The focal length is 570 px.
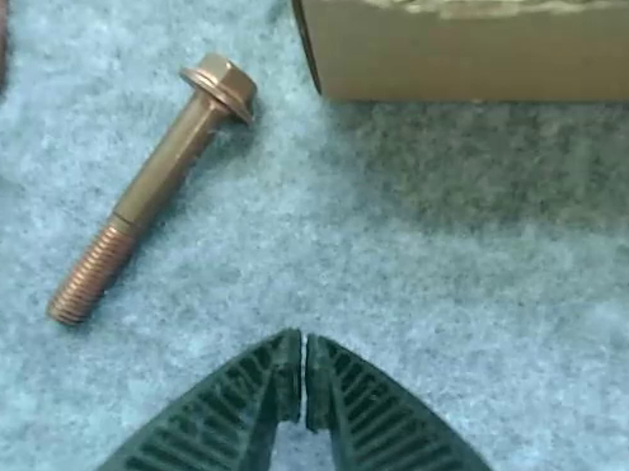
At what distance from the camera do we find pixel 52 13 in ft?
0.521

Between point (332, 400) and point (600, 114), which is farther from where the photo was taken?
point (600, 114)

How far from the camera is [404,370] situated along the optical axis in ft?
0.443

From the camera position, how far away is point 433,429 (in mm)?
95

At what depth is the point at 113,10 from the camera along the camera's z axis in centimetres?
15.7

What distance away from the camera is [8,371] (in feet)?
0.471

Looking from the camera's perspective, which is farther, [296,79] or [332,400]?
[296,79]

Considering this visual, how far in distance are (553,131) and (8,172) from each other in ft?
0.455

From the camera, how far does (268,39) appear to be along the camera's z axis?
5.97 inches

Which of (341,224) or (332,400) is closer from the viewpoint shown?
(332,400)

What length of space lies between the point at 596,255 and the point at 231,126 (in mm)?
96

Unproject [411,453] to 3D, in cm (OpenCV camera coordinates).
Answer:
(1.5, 3.5, 9.1)

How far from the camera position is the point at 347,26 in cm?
10.4

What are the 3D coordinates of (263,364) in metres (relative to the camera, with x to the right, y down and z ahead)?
(-0.010, 0.026, 0.115)

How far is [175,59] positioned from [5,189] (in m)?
0.055

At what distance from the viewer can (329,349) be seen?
0.391 feet

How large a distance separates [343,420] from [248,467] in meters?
0.018

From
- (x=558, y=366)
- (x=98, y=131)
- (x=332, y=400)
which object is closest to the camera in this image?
(x=332, y=400)

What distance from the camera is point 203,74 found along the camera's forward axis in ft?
0.450

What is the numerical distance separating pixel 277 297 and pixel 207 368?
0.079ft

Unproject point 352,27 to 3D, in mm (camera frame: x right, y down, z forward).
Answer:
(7, -38, 105)

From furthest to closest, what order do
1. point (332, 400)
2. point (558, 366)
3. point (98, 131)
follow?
point (98, 131)
point (558, 366)
point (332, 400)

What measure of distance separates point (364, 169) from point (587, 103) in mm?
58
